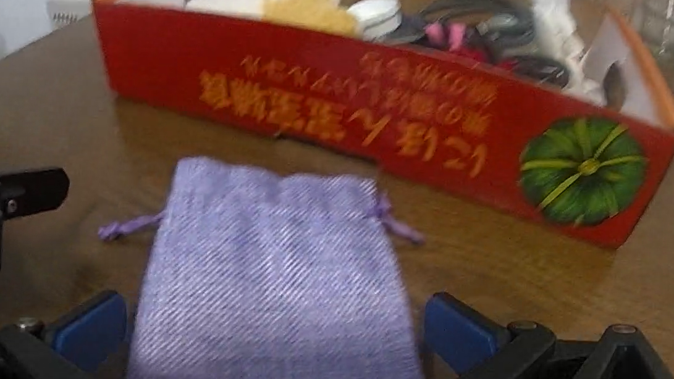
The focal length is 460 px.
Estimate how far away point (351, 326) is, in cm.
15.4
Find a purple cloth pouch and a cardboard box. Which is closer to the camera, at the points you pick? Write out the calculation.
Purple cloth pouch: at (274, 310), depth: about 15.9 cm
Cardboard box: at (453, 123), depth: about 18.8 cm
Compare the depths: 15.9 < 18.8
Closer to the camera: purple cloth pouch
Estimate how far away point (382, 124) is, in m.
0.208
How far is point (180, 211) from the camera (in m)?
0.189
